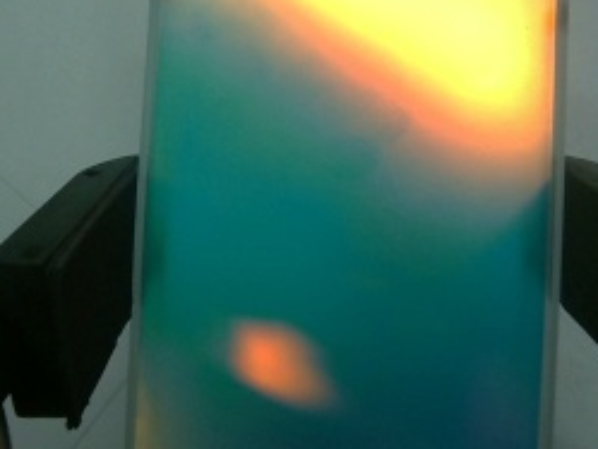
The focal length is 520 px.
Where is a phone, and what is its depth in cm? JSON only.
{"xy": [347, 294], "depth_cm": 8.2}
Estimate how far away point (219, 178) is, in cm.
8.4
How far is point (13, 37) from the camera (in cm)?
18.2
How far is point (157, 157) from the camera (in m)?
0.085
